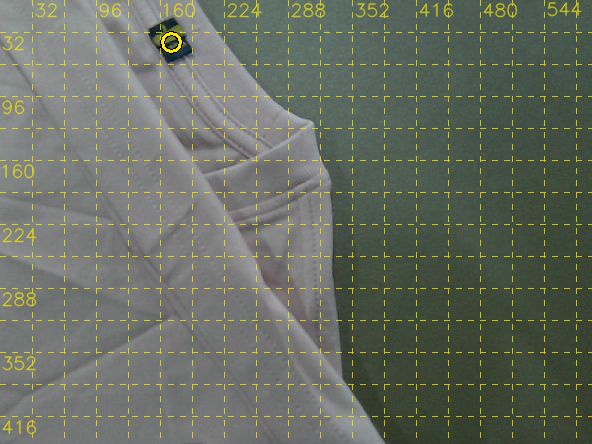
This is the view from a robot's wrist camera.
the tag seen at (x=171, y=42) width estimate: 0.012 meters
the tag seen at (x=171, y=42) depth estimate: 0.165 meters
